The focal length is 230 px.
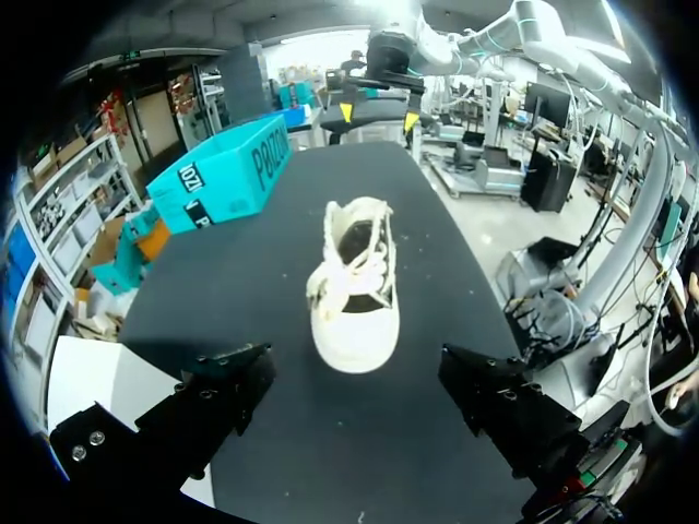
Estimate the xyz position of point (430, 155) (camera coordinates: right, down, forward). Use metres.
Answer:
(0.813, -1.320, 2.326)

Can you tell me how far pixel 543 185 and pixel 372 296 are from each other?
2.23 metres

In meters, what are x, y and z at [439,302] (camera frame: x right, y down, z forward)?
(0.102, 0.041, 0.281)

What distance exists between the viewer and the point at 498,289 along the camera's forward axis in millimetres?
1031

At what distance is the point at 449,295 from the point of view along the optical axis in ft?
0.94

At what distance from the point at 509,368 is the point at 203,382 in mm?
113

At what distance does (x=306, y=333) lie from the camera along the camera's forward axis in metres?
0.27

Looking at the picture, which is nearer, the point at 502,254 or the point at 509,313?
the point at 509,313

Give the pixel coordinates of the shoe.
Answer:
(355,288)

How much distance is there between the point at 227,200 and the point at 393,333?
1.396 ft

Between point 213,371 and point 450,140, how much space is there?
345.5cm

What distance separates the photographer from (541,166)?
1.44 metres

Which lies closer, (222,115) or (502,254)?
(502,254)

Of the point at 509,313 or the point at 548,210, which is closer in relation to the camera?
the point at 509,313

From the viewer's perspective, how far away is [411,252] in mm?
344

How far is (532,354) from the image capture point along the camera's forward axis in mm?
776

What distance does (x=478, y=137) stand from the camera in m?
1.89

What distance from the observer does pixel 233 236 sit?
0.41 meters
